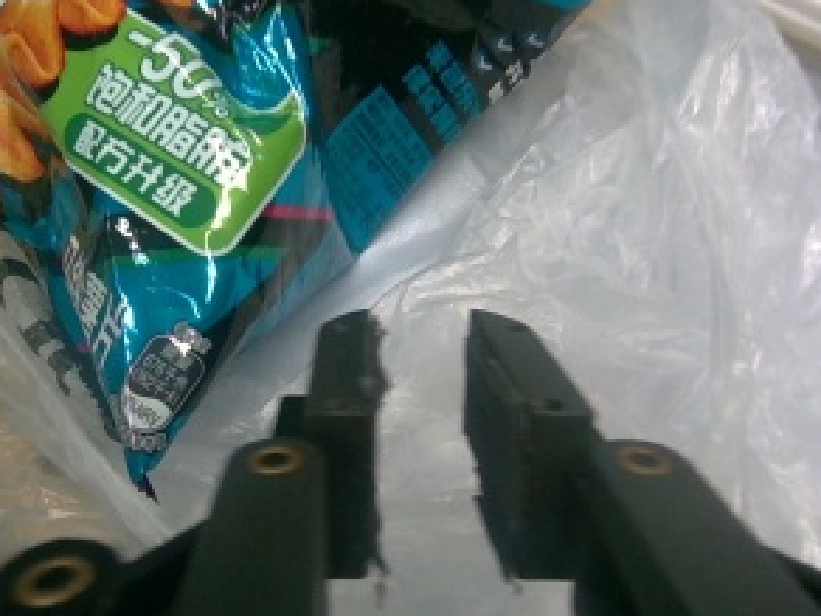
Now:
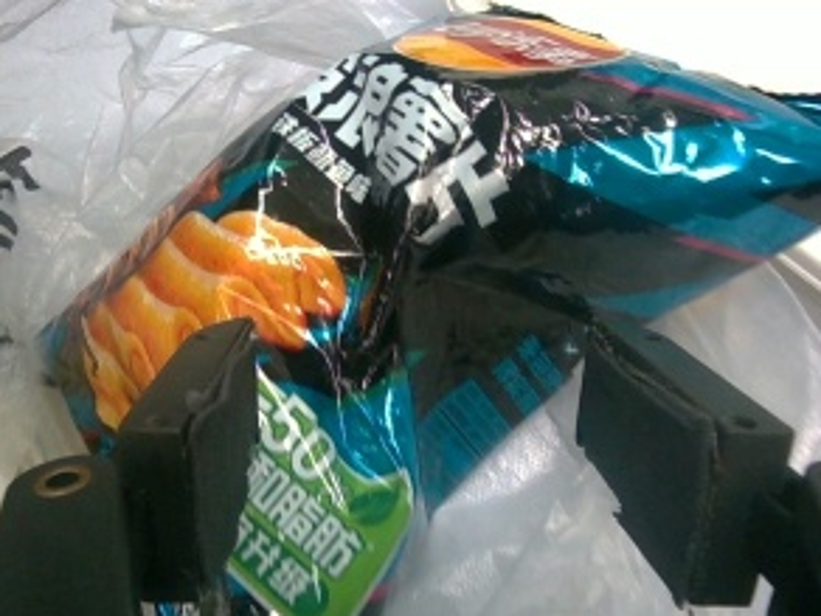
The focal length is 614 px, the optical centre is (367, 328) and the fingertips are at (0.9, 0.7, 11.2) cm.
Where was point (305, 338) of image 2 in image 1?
out of view
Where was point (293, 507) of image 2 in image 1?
[176, 126]
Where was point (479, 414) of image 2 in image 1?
[394, 131]
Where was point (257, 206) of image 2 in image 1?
out of view
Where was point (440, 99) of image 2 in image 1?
out of view
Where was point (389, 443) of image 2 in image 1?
[276, 65]
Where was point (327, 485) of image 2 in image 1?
[209, 101]
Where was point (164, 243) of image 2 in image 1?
out of view
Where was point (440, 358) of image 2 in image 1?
[339, 49]
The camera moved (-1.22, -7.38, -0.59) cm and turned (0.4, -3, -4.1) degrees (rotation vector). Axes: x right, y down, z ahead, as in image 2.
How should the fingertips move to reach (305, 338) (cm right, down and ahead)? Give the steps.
Match in image 1: out of view, so can't triangulate
Estimated depth ≈ 12.9 cm
Right of the camera = (x - centre x) × depth / focal length = (305 - 367) × 12.9 / 614 = -1.3 cm
Down from the camera = (y - centre y) × depth / focal length = (338 - 328) × 12.9 / 614 = 0.2 cm
Offset = (right, down, depth) - fingertips = (-1.3, 0.2, 12.9) - (0.9, 0.7, 11.2) = (-2.2, -0.5, 1.7) cm
Between the fingers? no
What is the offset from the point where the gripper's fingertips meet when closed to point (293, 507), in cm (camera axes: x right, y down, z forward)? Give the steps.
Match in image 1: (176, 126)
Lens distortion: small
Corrected for the turn = (176, 126) rotated by (-0.4, 3, 4.1) degrees = (226, 122)
Parallax in y = 122 - 507 = -385 px
Pixels from centre = 122 - 328 = -206 px
Depth = (focal length × move down - pixels from centre × move ahead) / parallax = (614 × (-7.38) - (-206) × (-0.59)) / (-385) = (-4531.32 - 121.54) / (-385) = -4652.86 / (-385) = 12.1 cm
Right of the camera = (x - centre x) × depth / focal length = (293 - 367) × 12.1 / 614 = -1.5 cm
Down from the camera = (y - centre y) × depth / focal length = (507 - 328) × 12.1 / 614 = 3.5 cm
Offset = (right, down, depth) - fingertips = (-1.5, 3.5, 12.1) - (0.9, 0.7, 11.2) = (-2.4, 2.8, 0.9) cm
Between the fingers? no
